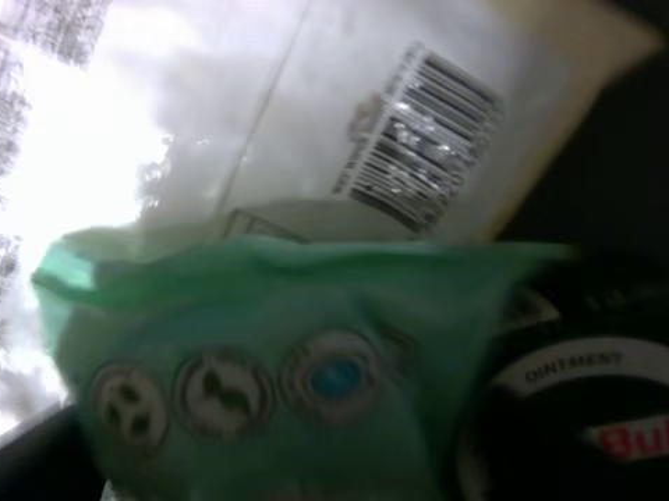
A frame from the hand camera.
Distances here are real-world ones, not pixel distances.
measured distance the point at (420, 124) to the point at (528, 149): 0.020 m
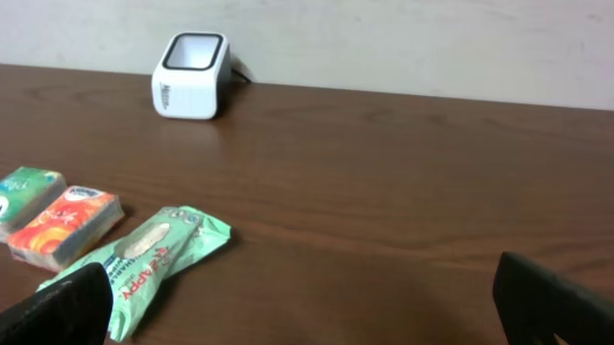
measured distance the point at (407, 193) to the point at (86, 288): 0.337 m
